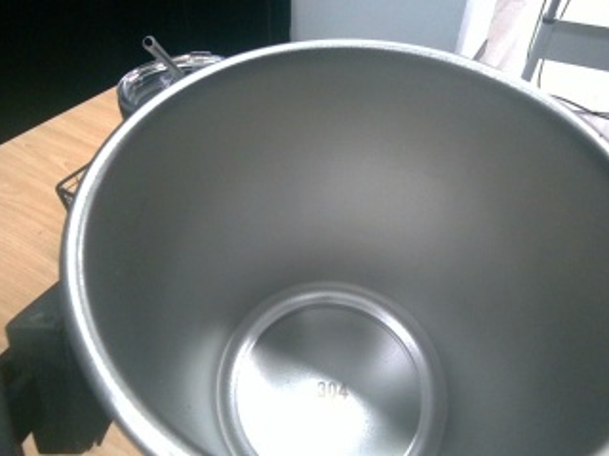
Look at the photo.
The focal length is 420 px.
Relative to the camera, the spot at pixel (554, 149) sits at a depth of 8.6 cm.
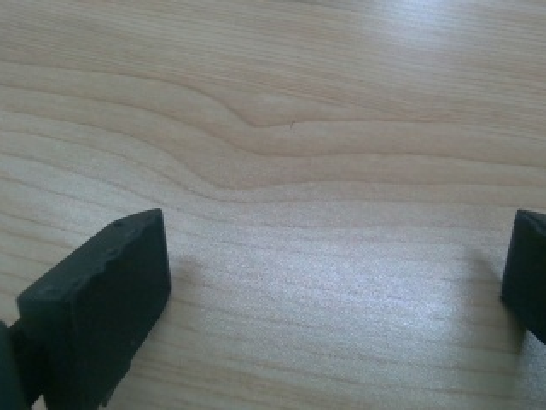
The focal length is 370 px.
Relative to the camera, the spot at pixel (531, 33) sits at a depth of 13.9 cm.
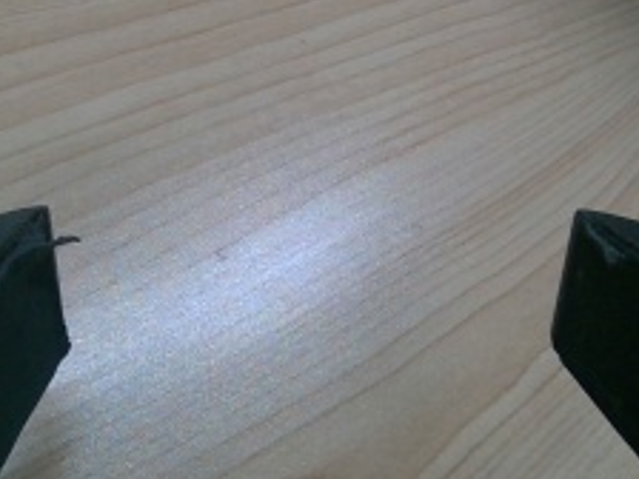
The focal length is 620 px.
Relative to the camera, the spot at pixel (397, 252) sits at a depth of 16.5 cm.
